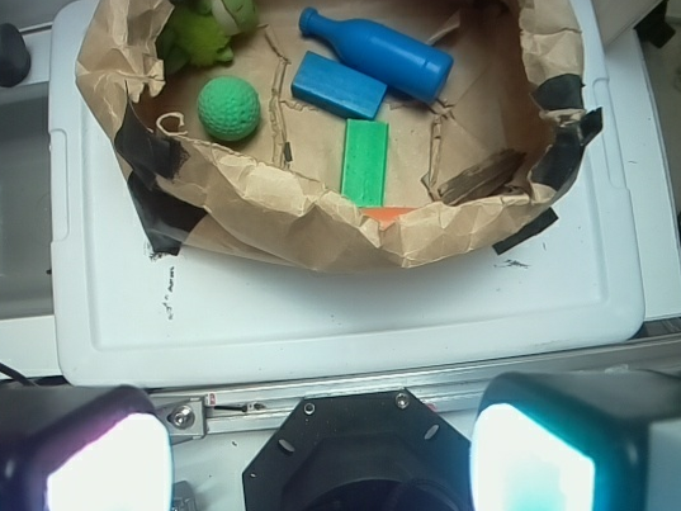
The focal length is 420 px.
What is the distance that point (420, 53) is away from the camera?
0.275m

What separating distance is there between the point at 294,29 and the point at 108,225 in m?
0.195

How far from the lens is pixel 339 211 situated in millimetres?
177

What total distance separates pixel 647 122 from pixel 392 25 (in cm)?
20.3

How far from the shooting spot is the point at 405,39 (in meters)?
0.279

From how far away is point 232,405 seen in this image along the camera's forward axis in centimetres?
27.5

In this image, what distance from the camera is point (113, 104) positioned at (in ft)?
0.618

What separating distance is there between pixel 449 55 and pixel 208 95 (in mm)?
160

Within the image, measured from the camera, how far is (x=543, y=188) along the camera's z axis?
18.4cm

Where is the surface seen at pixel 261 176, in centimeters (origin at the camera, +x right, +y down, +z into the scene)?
(-3.3, -3.4, 17.8)

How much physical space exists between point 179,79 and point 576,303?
321mm

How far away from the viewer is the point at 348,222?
0.176 m

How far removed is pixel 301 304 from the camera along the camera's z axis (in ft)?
0.928

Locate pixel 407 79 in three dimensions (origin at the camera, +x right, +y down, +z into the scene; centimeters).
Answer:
(4.5, -11.7, 28.0)

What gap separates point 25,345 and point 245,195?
23.0cm

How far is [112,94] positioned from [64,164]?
0.425 ft

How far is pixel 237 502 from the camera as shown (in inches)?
10.54

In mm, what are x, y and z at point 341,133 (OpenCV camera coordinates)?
(1, -86, 296)
